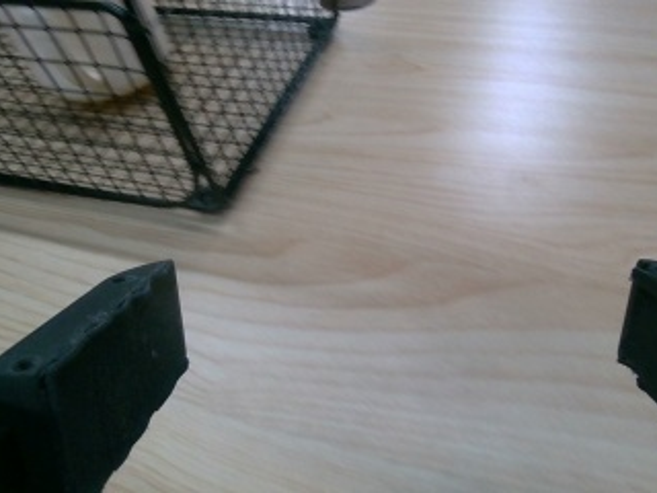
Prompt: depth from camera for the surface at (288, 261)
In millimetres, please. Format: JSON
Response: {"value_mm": 207}

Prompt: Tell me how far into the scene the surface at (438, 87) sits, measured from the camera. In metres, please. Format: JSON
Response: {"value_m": 0.277}

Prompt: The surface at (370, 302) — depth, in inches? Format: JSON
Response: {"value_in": 7.4}

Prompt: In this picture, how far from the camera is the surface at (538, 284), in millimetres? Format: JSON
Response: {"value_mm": 183}

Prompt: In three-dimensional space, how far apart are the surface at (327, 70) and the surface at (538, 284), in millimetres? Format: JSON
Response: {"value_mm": 203}

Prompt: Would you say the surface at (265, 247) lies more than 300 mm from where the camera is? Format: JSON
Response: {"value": false}

